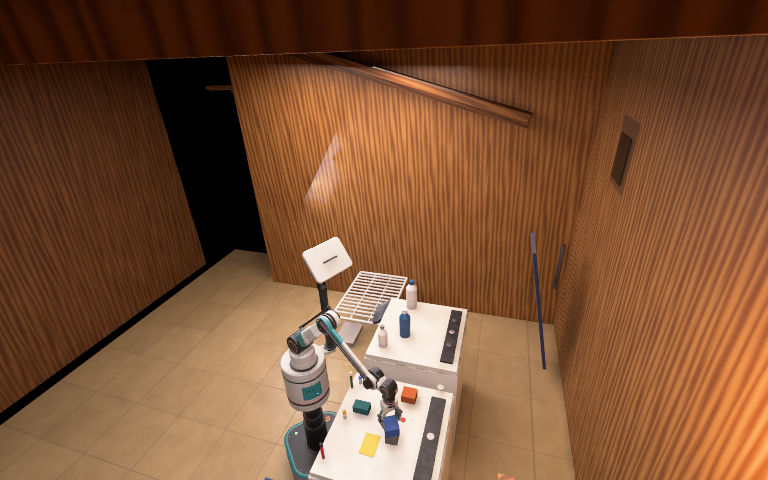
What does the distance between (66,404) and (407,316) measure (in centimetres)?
338.0

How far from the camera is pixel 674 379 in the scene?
1.504m

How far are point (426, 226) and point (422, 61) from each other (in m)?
1.649

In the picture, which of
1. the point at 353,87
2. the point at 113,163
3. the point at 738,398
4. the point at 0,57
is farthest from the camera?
the point at 113,163

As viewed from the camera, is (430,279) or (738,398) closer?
(738,398)

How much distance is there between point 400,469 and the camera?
1954 mm

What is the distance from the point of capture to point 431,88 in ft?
10.047

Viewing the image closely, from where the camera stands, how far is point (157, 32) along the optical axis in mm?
415

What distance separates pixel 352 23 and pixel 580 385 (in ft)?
10.541

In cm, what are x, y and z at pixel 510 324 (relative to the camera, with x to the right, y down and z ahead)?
(144.2, 96.3, 422.8)

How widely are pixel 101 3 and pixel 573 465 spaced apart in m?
3.551

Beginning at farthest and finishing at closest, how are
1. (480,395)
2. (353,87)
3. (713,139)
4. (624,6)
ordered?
(353,87)
(480,395)
(713,139)
(624,6)

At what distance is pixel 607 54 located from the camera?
2939mm

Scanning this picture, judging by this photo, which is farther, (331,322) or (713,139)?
(331,322)

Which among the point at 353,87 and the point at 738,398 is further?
the point at 353,87

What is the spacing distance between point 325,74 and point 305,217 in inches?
65.24

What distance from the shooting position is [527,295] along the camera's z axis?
162.26 inches

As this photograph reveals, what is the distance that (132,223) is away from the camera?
4.479 meters

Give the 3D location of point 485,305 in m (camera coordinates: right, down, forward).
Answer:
(1.189, 0.767, 4.343)

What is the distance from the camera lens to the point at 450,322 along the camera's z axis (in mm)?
2942

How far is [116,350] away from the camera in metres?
4.097

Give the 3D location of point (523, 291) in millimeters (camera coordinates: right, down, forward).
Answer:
(1547, 571, 4113)

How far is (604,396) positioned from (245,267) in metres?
4.787
